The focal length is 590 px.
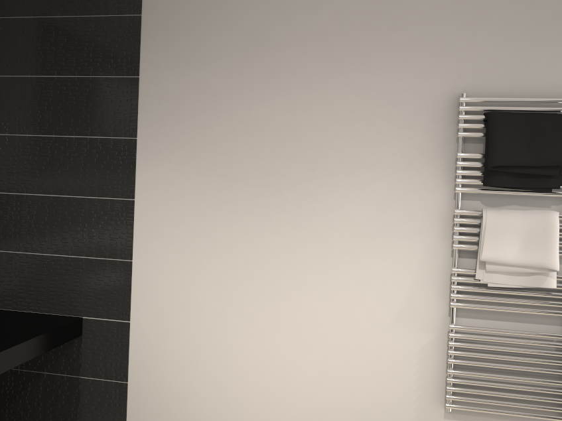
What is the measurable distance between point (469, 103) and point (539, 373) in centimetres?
111

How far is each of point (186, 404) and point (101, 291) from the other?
0.64 meters

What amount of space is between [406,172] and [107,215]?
4.46 ft

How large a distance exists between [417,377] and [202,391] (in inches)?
37.2

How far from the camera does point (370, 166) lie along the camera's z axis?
2.46m

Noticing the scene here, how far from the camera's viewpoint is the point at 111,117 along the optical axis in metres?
2.68

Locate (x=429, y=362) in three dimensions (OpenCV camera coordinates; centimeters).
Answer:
(61, 63, 245)

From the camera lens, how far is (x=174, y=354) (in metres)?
2.67

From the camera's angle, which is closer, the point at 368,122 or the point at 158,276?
the point at 368,122

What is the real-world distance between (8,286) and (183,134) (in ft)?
3.72

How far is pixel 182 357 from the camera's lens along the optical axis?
8.74 ft

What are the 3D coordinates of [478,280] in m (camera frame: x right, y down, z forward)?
(0.79, 0.28, 2.36)

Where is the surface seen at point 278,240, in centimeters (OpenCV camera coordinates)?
(-1, 13, 256)

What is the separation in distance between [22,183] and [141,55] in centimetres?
84

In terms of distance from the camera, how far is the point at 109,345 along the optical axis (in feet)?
8.95

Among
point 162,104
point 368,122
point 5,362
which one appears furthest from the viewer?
point 162,104

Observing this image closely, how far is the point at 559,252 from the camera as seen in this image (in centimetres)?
229

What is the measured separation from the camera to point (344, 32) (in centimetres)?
246

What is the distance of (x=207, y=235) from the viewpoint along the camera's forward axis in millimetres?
2616

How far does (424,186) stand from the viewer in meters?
2.43

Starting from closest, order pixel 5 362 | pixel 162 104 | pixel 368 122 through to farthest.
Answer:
pixel 5 362 → pixel 368 122 → pixel 162 104

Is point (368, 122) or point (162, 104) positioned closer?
point (368, 122)

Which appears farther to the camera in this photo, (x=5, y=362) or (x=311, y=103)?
(x=311, y=103)
